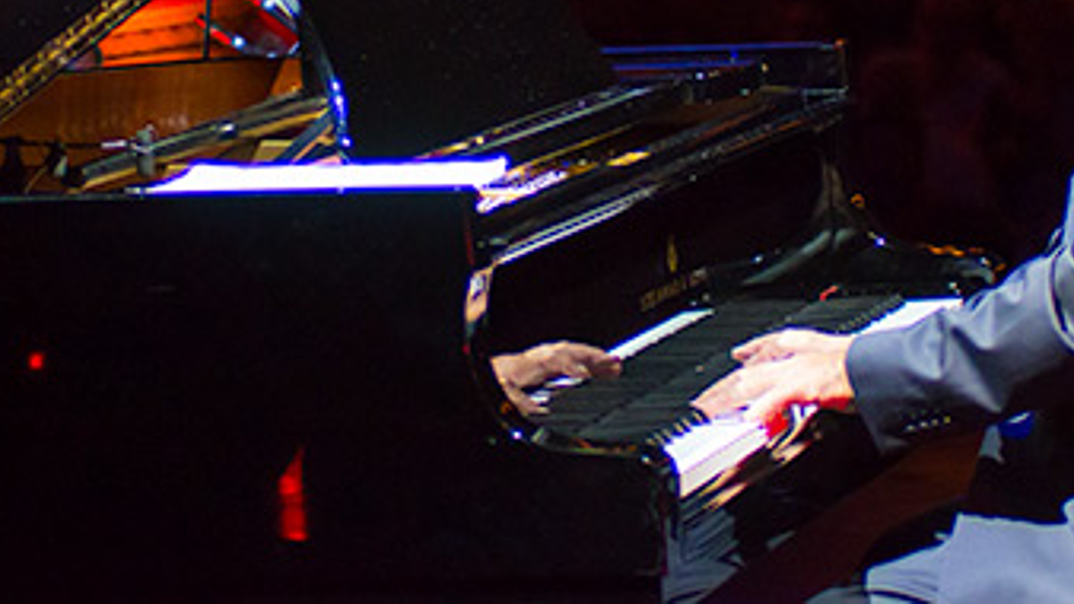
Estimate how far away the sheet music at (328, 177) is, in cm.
341.0
